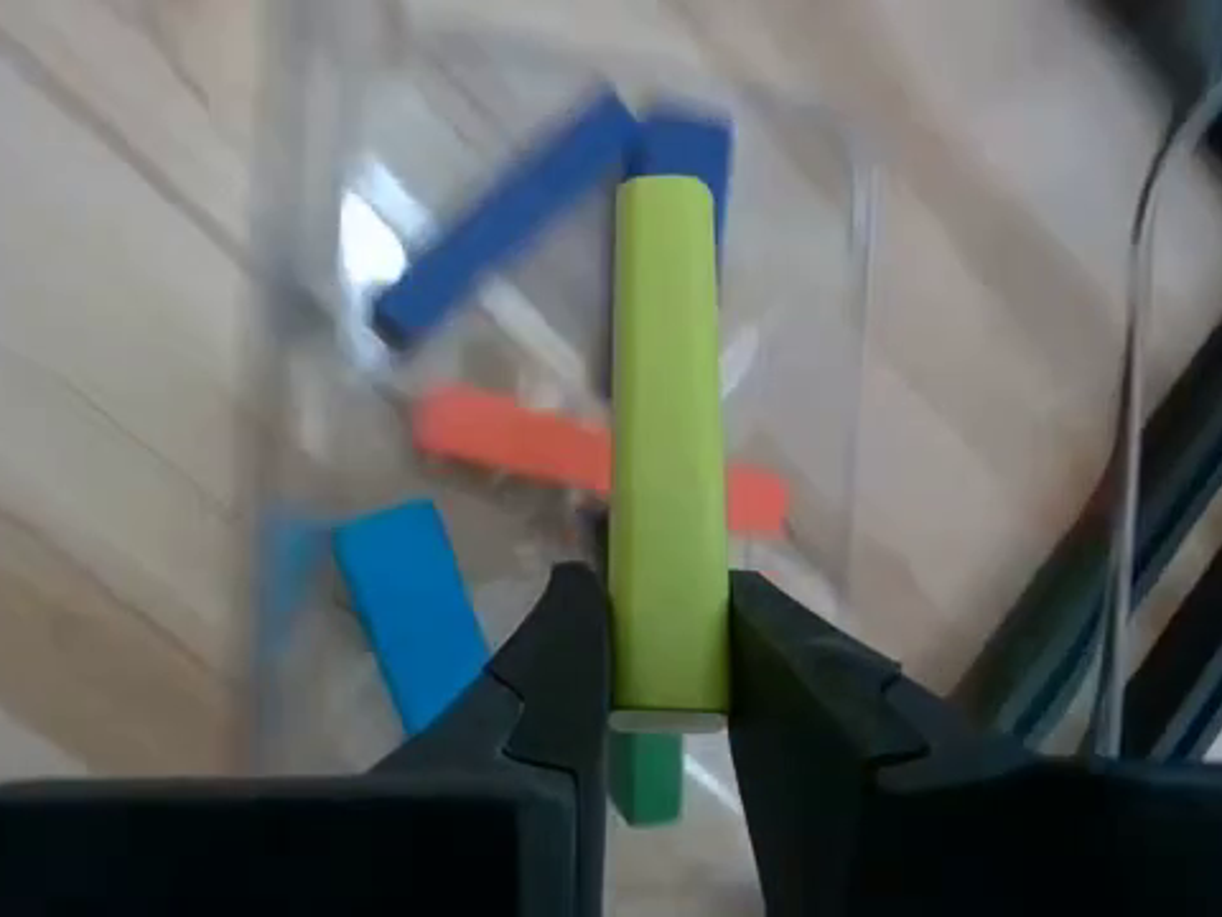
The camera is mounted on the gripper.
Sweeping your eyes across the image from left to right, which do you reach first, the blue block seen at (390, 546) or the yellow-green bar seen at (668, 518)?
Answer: the blue block
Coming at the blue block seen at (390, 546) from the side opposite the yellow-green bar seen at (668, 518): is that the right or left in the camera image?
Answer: left
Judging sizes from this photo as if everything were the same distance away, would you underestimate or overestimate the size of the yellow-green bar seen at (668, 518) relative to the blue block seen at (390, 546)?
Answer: overestimate
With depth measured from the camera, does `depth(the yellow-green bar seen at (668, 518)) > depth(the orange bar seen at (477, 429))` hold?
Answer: no
